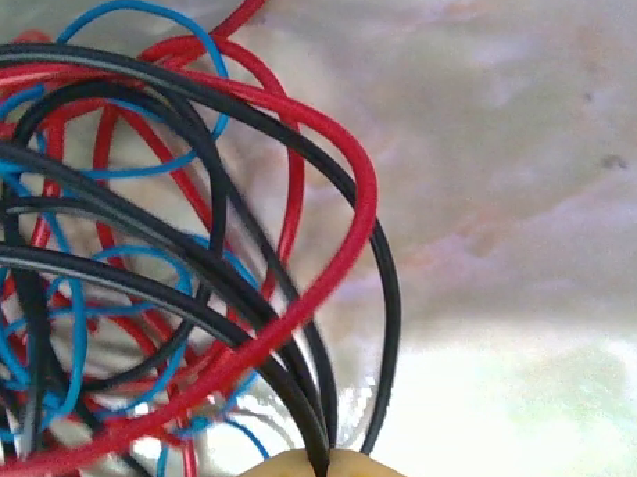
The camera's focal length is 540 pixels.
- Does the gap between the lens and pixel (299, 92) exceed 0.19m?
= no
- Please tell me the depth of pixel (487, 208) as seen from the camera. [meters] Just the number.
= 0.119
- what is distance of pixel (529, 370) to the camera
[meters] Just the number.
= 0.123
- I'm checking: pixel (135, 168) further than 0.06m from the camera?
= yes
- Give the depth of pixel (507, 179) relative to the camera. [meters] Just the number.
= 0.117
